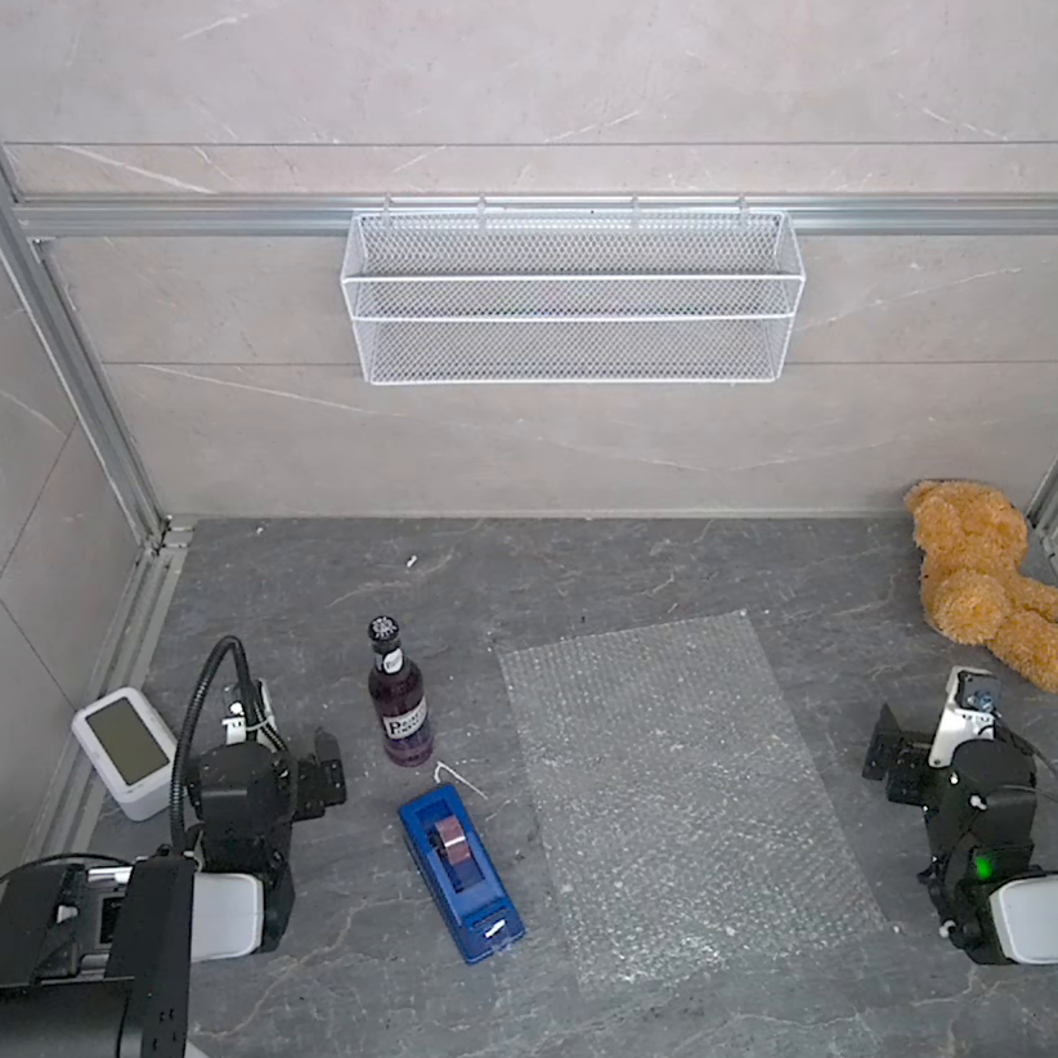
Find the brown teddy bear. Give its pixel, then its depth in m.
(980, 597), 0.949 m
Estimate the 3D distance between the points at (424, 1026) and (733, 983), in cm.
28.2
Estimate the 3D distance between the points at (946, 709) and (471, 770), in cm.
47.7
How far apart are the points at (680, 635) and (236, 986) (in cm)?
59.8
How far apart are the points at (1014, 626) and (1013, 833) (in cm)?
38.0
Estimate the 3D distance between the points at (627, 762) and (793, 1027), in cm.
29.6
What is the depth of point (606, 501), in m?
1.26
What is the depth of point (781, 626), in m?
1.13
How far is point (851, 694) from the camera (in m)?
1.07
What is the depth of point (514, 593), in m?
1.17
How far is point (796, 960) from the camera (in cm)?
87.2
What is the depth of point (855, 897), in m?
0.90
